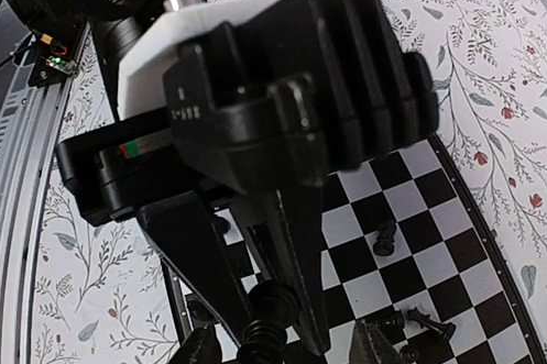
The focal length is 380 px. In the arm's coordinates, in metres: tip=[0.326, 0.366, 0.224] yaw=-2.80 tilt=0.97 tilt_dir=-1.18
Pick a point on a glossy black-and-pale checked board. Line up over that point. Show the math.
Glossy black-and-pale checked board: pixel (446, 271)
Where the gripper would land: (285, 342)
Offset right in the image: about 0.122 m
Offset up in the image: about 0.049 m
Image right, in the arm's axes = (cos(yaw), sin(yaw)) = (cos(-2.80), sin(-2.80)) = (-0.942, -0.335)
Image up, in the arm's axes = (-sin(yaw), cos(yaw)) = (0.335, -0.942)
Move = offset right * image right + offset up * image up = 0.122 * (-0.942, -0.335) + 0.049 * (0.335, -0.942) = (-0.099, -0.087) m
New position = tip + move = (0.326, 0.366) + (-0.099, -0.087) = (0.227, 0.279) m
Distance to move = sqrt((-0.099)^2 + (-0.087)^2) = 0.132 m
Already lined up (within 0.02 m)? 0.132 >= 0.02, so no
